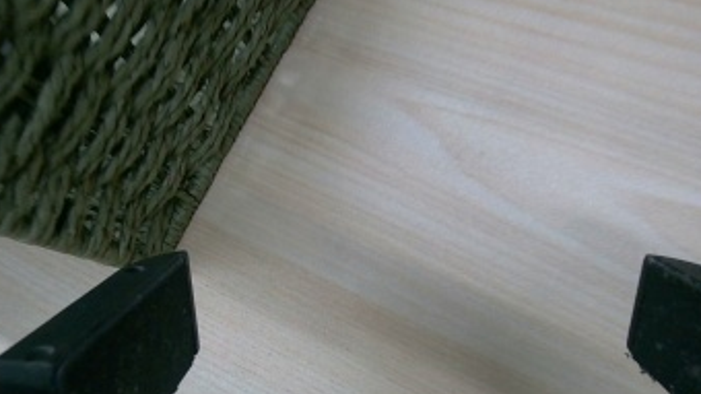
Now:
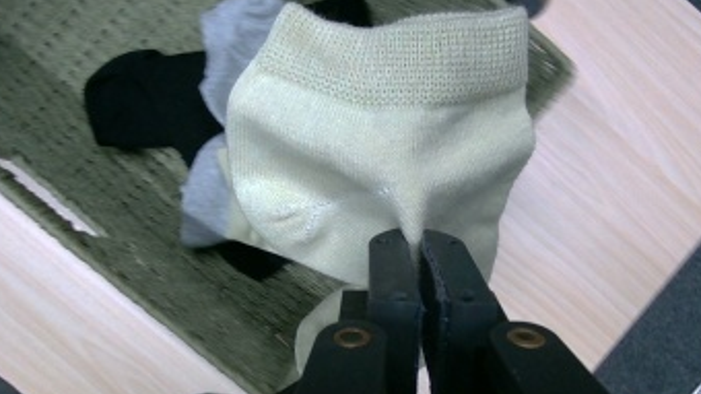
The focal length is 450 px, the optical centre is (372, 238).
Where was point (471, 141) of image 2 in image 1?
out of view
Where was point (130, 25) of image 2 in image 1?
out of view
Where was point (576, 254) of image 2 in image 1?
out of view
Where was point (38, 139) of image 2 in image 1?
out of view
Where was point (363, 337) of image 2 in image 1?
on the gripper
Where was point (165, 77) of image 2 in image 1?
out of view
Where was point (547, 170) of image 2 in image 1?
out of view
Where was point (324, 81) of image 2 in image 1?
out of view
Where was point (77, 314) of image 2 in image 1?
out of view
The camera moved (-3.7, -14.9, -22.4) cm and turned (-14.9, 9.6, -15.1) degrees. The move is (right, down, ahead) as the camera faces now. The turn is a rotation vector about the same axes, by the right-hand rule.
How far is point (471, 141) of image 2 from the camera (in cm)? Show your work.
Same point in image 1: out of view, so can't triangulate
Depth ≈ 11.6 cm
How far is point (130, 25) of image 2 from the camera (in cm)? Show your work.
Same point in image 1: out of view, so can't triangulate
Depth ≈ 35.3 cm
